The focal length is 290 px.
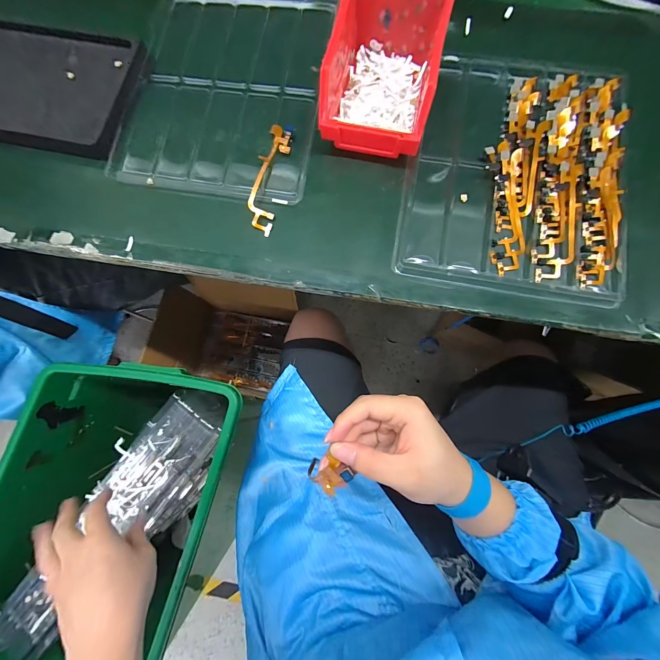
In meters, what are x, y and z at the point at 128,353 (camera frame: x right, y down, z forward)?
(-0.731, 0.085, 1.064)

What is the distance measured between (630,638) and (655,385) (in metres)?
0.764

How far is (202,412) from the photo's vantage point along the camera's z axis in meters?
0.540

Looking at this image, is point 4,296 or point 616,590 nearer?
point 616,590

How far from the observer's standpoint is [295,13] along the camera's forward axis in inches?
14.43

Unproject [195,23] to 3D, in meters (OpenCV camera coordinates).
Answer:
(-0.172, -0.392, 0.375)

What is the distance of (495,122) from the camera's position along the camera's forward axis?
0.332m

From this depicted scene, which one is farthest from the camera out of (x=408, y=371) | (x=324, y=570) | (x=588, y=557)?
(x=408, y=371)

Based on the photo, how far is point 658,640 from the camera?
0.219 metres

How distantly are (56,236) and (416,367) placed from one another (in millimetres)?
918

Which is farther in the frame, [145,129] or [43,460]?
[43,460]

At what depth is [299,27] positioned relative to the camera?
362mm

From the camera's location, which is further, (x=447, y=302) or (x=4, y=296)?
(x=4, y=296)

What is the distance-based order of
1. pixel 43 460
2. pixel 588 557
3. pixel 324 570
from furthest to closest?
pixel 43 460, pixel 324 570, pixel 588 557

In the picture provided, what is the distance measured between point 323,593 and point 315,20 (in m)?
0.676

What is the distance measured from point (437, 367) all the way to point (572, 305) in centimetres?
68.3

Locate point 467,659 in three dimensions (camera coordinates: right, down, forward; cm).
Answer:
(9.0, 21.7, 19.3)

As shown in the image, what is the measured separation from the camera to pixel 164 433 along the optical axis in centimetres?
45.7

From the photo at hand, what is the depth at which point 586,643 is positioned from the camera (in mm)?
242

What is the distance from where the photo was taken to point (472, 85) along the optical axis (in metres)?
0.346

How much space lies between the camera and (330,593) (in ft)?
1.065

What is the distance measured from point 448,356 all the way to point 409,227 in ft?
2.294

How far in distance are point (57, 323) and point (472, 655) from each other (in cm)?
72.4
